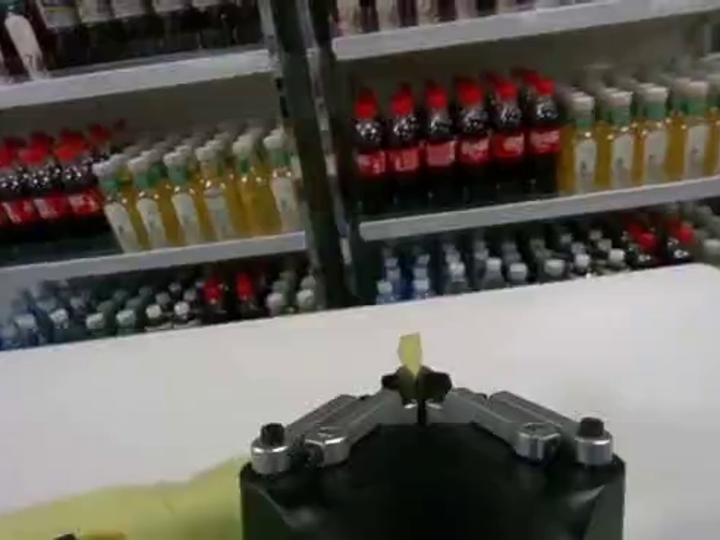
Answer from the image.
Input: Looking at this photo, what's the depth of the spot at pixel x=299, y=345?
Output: 50.2 cm
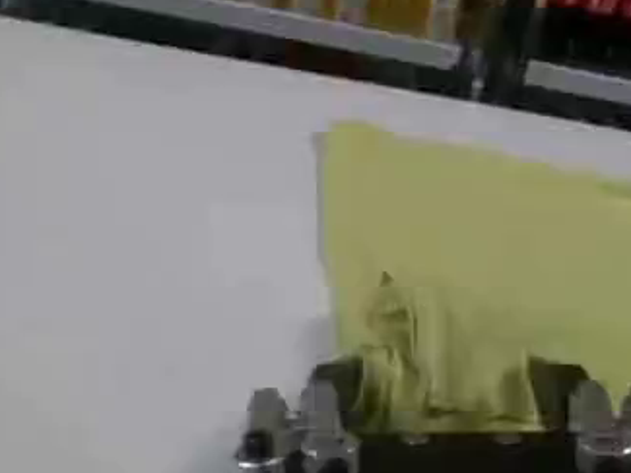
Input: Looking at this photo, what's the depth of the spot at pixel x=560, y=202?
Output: 39.7 cm
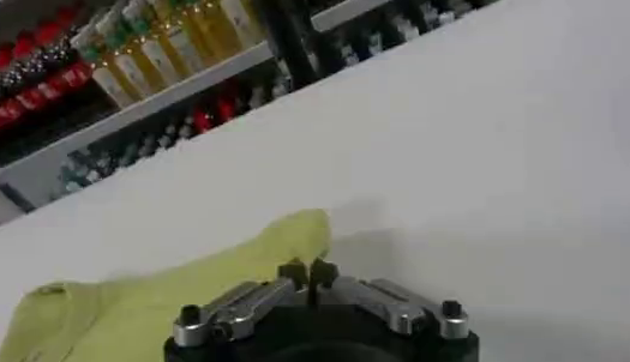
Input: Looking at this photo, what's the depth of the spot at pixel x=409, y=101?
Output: 34.5 cm
